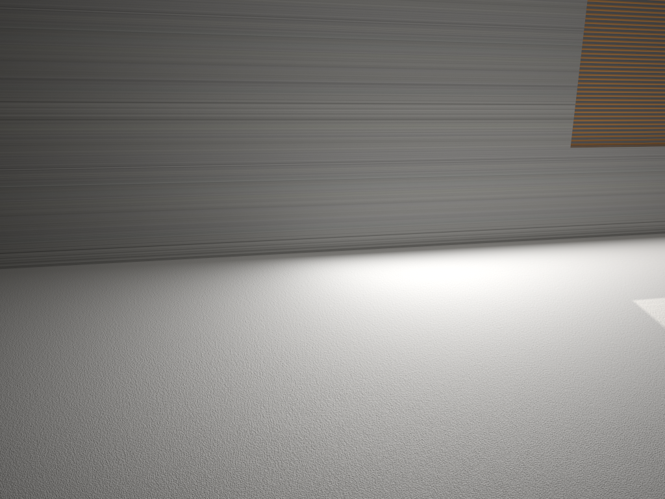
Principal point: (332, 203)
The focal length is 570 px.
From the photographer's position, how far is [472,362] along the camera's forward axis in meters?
2.39

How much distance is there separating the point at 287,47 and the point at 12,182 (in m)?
1.76

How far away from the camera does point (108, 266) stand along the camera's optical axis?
3.44 metres

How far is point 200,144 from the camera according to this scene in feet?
11.3

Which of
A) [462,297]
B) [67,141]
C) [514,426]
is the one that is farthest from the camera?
[67,141]

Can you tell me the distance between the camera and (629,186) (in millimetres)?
4189

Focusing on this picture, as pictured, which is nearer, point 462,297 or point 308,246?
point 462,297

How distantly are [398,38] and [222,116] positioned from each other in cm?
119

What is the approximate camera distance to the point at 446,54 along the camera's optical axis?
3.65 meters

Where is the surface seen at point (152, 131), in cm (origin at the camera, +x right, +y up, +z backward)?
(-106, 42, -336)

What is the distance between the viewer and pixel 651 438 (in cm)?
192

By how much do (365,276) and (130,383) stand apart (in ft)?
5.01

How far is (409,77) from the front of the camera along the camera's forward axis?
3632 millimetres

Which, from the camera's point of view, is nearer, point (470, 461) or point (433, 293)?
point (470, 461)

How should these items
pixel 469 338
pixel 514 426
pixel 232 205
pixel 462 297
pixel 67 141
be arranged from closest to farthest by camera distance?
pixel 514 426 → pixel 469 338 → pixel 462 297 → pixel 67 141 → pixel 232 205

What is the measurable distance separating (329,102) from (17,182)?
1.87 m

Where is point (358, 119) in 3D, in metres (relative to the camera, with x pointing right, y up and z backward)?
(0.16, 0.53, -3.62)

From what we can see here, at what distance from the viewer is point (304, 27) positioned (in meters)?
3.42

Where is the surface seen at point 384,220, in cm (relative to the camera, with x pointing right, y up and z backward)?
(35, -11, -382)

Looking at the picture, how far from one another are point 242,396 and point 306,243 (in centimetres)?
169

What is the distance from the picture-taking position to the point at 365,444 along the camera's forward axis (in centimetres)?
186

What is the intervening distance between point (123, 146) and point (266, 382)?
181cm

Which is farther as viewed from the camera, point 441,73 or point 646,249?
point 646,249
